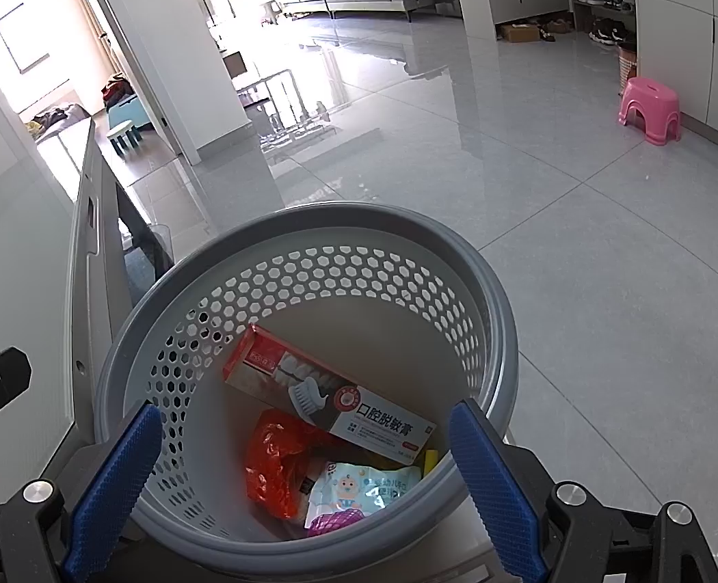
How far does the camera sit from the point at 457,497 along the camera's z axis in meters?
0.17

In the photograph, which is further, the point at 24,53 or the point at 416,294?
the point at 24,53

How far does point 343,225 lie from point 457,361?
0.13 m

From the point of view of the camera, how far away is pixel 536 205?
138.1 cm

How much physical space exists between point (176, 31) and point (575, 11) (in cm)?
330.9

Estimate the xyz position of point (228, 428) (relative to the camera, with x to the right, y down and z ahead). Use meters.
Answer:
(-0.115, 0.123, 0.351)

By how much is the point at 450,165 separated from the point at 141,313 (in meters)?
1.57

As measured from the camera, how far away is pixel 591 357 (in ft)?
3.12

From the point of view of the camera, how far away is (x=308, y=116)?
236.3 cm

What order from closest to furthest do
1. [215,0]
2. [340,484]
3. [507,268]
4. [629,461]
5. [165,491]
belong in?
[165,491]
[340,484]
[629,461]
[507,268]
[215,0]

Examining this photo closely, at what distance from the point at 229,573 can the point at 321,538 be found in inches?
1.79

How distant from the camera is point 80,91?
4370 millimetres

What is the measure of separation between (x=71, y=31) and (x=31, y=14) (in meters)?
0.69

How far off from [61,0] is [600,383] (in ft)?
21.78

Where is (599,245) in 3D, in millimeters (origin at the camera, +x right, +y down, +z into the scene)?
(780, -152, 1194)

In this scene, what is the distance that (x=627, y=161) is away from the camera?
1452 millimetres

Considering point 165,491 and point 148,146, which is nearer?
point 165,491

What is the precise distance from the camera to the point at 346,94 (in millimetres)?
2484

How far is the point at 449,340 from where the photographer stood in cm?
31.0

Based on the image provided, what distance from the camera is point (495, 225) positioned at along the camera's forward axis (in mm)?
1357

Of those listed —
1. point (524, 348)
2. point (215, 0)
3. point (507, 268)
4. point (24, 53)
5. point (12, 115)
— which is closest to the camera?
point (524, 348)

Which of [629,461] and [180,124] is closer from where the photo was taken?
[629,461]

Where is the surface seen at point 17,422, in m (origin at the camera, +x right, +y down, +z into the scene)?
(-0.229, 0.089, 0.206)
